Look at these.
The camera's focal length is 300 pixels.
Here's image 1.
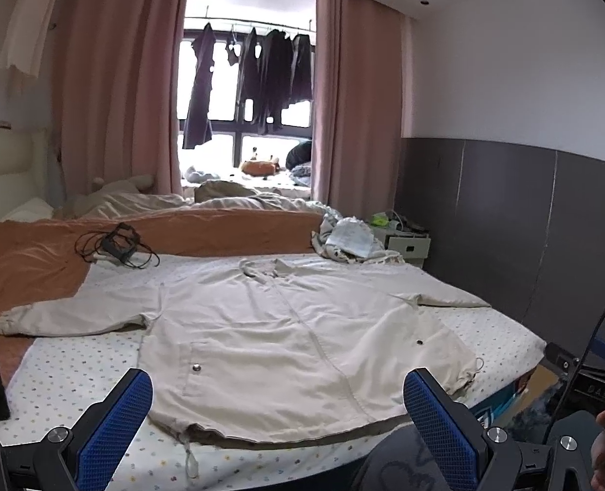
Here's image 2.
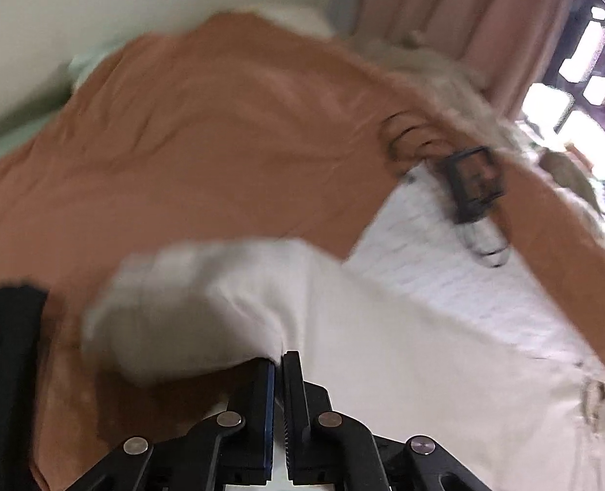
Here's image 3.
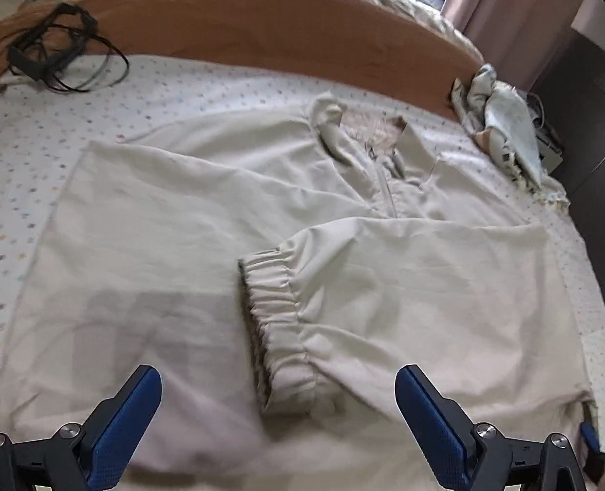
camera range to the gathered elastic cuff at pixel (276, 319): 201 millimetres
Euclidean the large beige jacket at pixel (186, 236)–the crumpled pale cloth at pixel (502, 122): 675 millimetres
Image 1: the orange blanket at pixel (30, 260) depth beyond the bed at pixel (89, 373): 290 millimetres
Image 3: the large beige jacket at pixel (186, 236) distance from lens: 231 millimetres
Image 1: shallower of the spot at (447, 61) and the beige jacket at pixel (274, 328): The beige jacket at pixel (274, 328)
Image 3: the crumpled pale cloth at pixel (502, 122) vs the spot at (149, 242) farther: The crumpled pale cloth at pixel (502, 122)
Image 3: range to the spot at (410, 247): 289 millimetres
